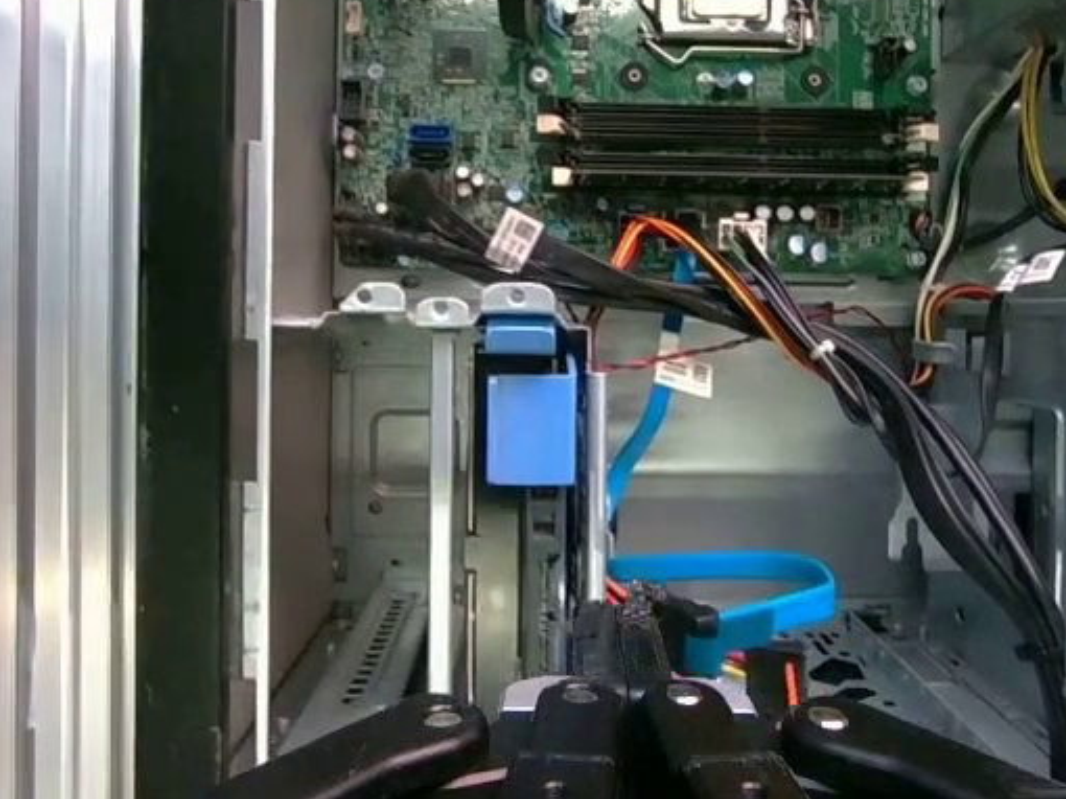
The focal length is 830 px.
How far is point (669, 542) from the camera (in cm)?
35.7
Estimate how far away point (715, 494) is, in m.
0.357
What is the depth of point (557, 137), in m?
0.328
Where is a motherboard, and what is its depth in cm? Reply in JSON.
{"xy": [619, 9], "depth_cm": 33.8}
